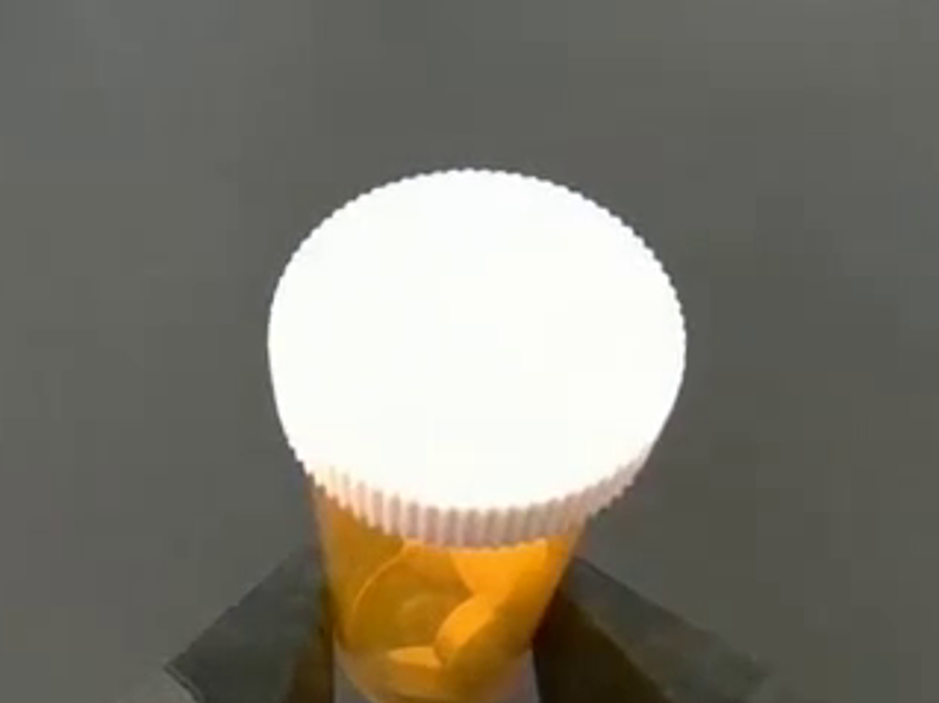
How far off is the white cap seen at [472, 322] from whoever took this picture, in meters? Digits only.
0.066

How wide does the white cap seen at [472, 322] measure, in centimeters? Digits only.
2.8

